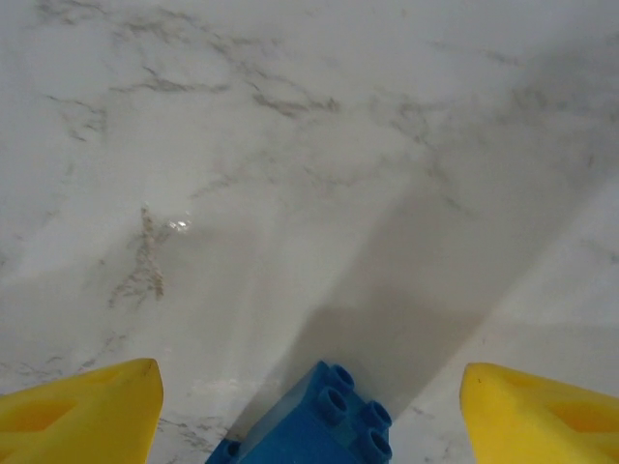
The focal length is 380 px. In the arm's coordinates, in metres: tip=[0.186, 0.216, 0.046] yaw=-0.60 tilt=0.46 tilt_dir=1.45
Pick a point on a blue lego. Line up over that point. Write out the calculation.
Blue lego: at (321, 422)
Where the gripper would land: (335, 340)
Error right in the image ≈ 0.000 m
Error up in the image ≈ -0.013 m
Image right, in the arm's axes = (cos(yaw), sin(yaw)) = (cos(-0.60), sin(-0.60)) = (0.825, -0.565)
Image up, in the arm's axes = (-sin(yaw), cos(yaw)) = (0.565, 0.825)
Move = error right * image right + error up * image up = 0.000 * (0.825, -0.565) + (-0.013) * (0.565, 0.825) = (-0.007, -0.011) m
New position = tip + move = (0.186, 0.216) + (-0.007, -0.011) = (0.179, 0.205) m
Distance to move = sqrt((-0.007)^2 + (-0.011)^2) = 0.013 m
Lined up to begin with (within 0.02 m)? 0.013 < 0.02, so yes
